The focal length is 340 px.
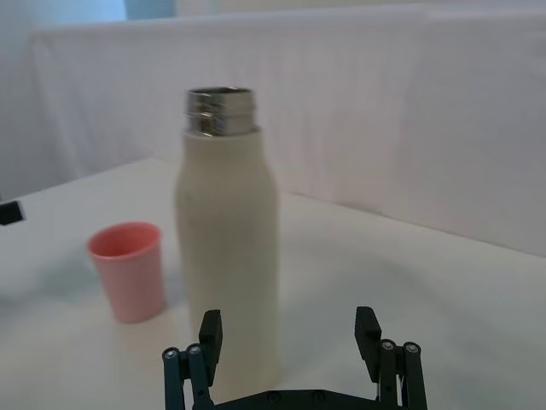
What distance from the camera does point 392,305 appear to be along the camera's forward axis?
35.3 cm

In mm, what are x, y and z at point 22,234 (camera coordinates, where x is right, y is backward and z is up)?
(-378, -499, -36)

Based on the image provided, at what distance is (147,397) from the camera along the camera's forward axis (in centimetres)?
26.0

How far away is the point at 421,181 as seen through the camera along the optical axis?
1.589 ft

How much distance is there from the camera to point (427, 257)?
434mm

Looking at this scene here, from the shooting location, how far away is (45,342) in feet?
1.020

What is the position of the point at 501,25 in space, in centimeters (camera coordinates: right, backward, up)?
(24.6, -36.3, 20.2)

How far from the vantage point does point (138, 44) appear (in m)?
0.663

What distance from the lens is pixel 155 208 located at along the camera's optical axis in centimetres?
57.0

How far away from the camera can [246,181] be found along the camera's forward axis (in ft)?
0.622

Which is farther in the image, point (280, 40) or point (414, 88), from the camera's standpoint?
point (280, 40)

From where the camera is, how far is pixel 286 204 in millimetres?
582

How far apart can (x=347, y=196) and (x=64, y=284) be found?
42.2 cm

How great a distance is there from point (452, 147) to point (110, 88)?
712 millimetres

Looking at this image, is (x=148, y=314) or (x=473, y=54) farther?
(x=473, y=54)

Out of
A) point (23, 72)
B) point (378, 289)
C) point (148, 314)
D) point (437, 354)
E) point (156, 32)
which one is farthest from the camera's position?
point (23, 72)

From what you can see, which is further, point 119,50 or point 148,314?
point 119,50

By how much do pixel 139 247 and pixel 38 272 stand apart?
0.162 meters

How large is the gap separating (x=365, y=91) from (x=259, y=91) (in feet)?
0.594

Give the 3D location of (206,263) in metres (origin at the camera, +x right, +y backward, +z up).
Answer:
(-0.040, -0.199, -0.031)

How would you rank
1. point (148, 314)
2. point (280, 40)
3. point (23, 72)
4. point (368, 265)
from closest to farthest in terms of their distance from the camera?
point (148, 314) < point (368, 265) < point (280, 40) < point (23, 72)

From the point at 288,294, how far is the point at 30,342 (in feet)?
0.827

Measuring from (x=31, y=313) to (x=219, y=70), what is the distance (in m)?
0.455
